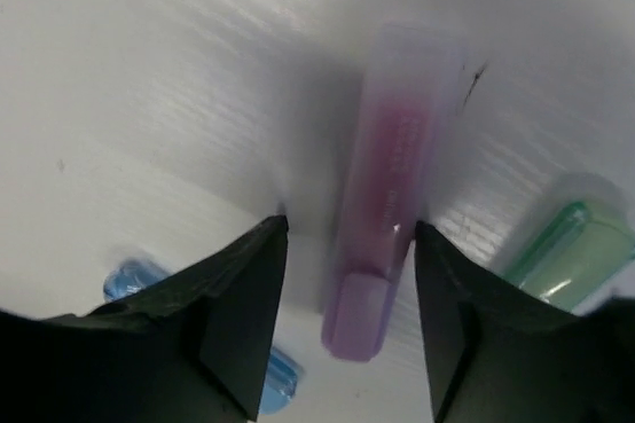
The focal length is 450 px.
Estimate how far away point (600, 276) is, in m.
0.144
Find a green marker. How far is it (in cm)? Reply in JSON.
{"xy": [572, 253], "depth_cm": 14.0}
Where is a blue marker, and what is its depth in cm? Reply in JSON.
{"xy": [125, 279], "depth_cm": 15.9}
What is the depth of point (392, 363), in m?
0.185
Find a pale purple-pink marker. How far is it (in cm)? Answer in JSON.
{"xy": [394, 175], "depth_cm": 13.2}
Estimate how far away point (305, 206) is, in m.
0.150
